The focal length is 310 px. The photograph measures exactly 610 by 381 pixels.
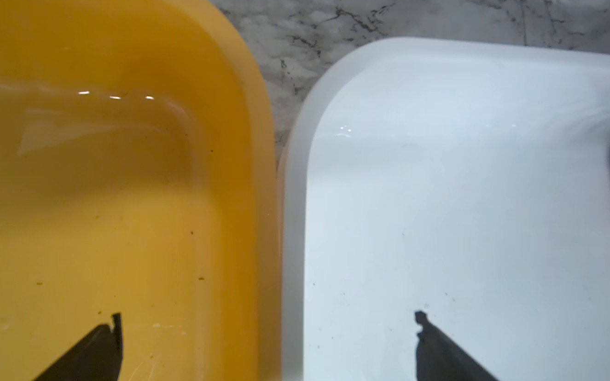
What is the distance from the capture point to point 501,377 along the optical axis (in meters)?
0.229

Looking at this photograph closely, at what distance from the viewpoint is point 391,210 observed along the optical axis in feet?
0.640

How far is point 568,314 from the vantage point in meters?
0.249

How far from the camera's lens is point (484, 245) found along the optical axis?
221mm

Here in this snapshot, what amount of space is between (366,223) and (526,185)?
4.79 inches

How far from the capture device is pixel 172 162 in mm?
151

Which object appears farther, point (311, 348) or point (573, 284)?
point (573, 284)

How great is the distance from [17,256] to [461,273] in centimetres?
24.5

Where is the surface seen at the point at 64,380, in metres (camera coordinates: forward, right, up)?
(0.067, -0.056, -0.041)

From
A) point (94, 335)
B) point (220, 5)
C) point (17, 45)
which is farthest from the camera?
point (220, 5)

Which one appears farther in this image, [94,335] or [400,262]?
[400,262]

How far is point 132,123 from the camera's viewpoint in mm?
142

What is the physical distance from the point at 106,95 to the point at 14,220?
6.9 cm

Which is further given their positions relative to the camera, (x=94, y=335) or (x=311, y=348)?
(x=311, y=348)

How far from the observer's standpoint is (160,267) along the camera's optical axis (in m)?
0.151

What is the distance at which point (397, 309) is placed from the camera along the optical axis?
199 mm

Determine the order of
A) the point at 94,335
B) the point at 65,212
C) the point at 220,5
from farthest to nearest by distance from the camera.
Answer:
1. the point at 220,5
2. the point at 65,212
3. the point at 94,335

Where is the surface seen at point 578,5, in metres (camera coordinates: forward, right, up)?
(0.251, 0.198, 0.130)

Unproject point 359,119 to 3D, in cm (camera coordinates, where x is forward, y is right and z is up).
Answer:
(18.1, 3.0, 3.9)

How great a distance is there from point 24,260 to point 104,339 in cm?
8.6

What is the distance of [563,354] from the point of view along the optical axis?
0.815ft

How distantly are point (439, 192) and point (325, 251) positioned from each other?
0.082 meters

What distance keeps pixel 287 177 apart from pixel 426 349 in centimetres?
6.1
